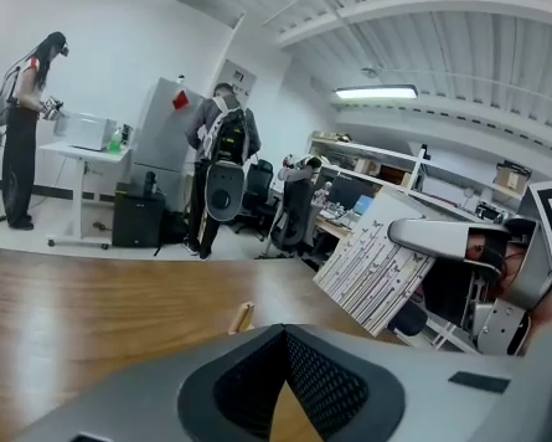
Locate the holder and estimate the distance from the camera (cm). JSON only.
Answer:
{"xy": [242, 315], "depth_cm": 27.7}

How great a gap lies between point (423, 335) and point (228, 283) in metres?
2.396

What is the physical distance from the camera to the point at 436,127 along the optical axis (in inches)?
87.00

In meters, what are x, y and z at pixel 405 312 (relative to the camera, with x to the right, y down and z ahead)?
(0.944, 0.670, 1.110)

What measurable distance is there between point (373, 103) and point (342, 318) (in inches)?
151.77

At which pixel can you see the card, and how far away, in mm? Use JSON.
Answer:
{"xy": [377, 267], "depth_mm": 171}

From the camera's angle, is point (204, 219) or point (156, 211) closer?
point (156, 211)

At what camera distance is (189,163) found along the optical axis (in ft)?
6.914

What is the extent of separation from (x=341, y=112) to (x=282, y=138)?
1.711 m

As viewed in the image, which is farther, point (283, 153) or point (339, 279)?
point (283, 153)

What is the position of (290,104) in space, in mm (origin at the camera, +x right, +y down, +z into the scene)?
(235, -1953, 2856)

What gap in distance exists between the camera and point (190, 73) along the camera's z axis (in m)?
1.855

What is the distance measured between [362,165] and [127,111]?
11.009 feet

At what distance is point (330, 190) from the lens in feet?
8.199

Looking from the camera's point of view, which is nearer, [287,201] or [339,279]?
[339,279]

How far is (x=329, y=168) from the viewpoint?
3.127 meters

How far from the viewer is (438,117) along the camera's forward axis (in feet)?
7.097

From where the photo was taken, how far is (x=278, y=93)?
263.4 cm

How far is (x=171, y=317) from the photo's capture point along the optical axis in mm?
272
